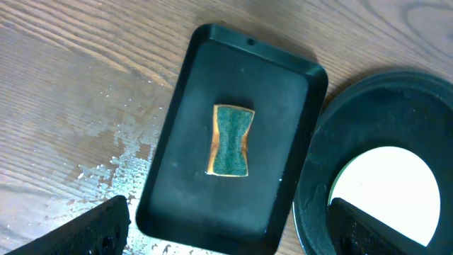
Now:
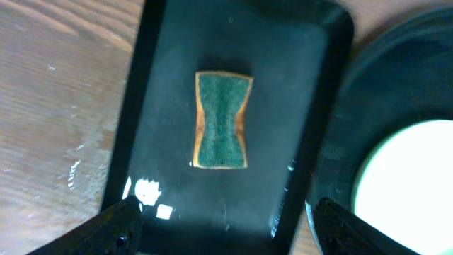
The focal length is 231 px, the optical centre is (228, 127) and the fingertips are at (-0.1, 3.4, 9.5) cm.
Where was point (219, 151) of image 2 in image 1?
[228, 163]
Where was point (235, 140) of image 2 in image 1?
[240, 155]
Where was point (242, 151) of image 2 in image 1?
[245, 164]
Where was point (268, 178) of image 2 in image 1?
[263, 186]
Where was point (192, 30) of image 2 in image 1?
[214, 75]
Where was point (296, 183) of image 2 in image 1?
[284, 191]
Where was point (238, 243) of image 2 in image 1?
[238, 240]
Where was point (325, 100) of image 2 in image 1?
[305, 130]
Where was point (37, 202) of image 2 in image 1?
[84, 197]
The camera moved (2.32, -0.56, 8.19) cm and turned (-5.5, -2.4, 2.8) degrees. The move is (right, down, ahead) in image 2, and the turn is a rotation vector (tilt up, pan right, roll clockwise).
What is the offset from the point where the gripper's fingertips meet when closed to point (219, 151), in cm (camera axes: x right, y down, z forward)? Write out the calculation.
In image 1: (228, 163)
Lens distortion: small
Without the rotation = (228, 163) rotated by (5.5, 2.4, -2.8) degrees = (239, 140)
Disparity in x = 239 - 219 = 20 px
Pixels from centre = 239 - 228 = 11 px
Depth = (focal length * move right - pixels from centre * move ahead) / disparity = (231 * 2.32 - 11 * 8.19) / 20 = (535.92 - 90.09) / 20 = 445.83 / 20 = 22.3 cm
Right of the camera = (x - centre x) * depth / focal length = (219 - 228) * 22.3 / 231 = -0.9 cm
Down from the camera = (y - centre y) * depth / focal length = (151 - 127) * 22.3 / 231 = 2.3 cm
From the fingertips = (right, down, depth) - fingertips = (-0.9, 2.3, 22.3) - (-0.1, 3.4, 9.5) = (-0.8, -1.1, 12.8) cm
If I closed now, would that point be between the fingertips? no
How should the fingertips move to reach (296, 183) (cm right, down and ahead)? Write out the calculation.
In image 1: (284, 191)
Lens distortion: small
Without the rotation = (284, 191) rotated by (5.5, 2.4, -2.8) degrees = (296, 165)
Disparity in y = 165 - 183 = -18 px
Pixels from centre = 165 - 127 = 38 px
Depth = (focal length * move down - pixels from centre * move ahead) / disparity = (231 * (-0.56) - 38 * 8.19) / (-18) = (-129.36 - 311.22) / (-18) = -440.58 / (-18) = 24.5 cm
Right of the camera = (x - centre x) * depth / focal length = (296 - 228) * 24.5 / 231 = 7.2 cm
Down from the camera = (y - centre y) * depth / focal length = (183 - 127) * 24.5 / 231 = 5.9 cm
From the fingertips = (right, down, depth) - fingertips = (7.2, 5.9, 24.5) - (-0.1, 3.4, 9.5) = (7.3, 2.5, 15.0) cm
If I closed now, would that point be between the fingertips? no
